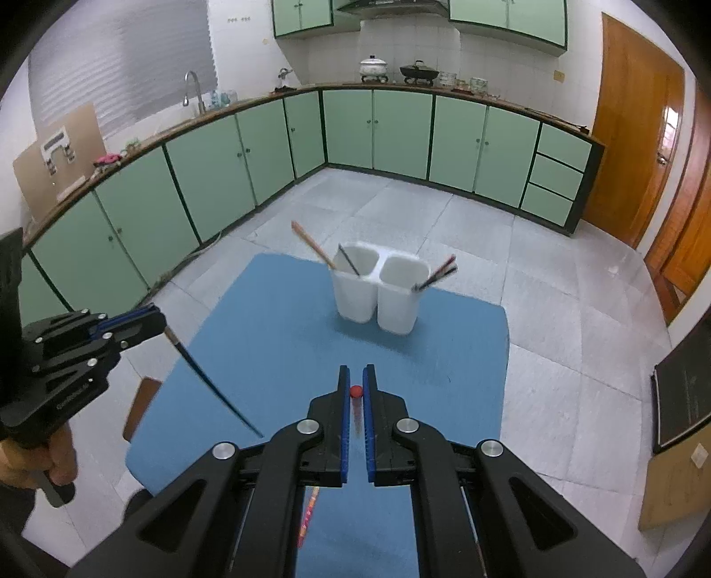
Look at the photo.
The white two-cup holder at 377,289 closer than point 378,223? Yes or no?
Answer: Yes
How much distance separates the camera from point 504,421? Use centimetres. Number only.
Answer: 81.6
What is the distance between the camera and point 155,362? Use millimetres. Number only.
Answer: 1009
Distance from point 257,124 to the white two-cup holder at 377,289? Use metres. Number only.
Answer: 1.662
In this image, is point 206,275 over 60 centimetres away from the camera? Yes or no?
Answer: Yes
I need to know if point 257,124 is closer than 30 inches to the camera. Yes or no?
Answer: No
